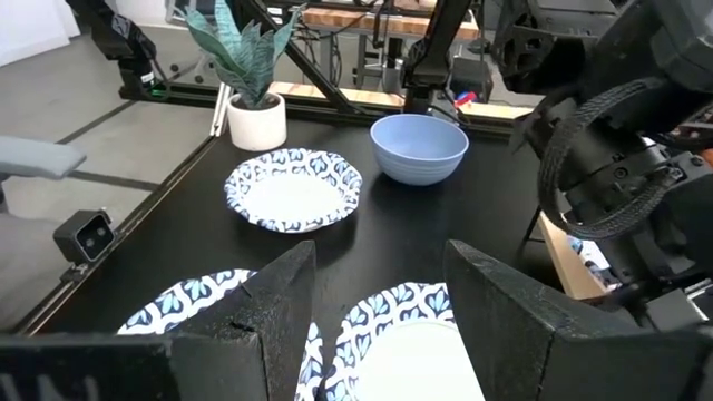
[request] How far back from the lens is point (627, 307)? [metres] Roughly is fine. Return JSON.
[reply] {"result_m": 0.18}
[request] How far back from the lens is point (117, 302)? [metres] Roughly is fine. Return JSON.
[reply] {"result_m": 0.38}
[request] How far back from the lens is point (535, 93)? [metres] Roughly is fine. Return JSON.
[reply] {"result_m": 0.25}
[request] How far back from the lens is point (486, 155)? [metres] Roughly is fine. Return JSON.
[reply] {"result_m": 0.67}
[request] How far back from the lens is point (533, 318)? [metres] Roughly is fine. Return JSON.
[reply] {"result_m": 0.06}
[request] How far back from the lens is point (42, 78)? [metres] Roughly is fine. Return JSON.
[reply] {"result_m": 3.24}
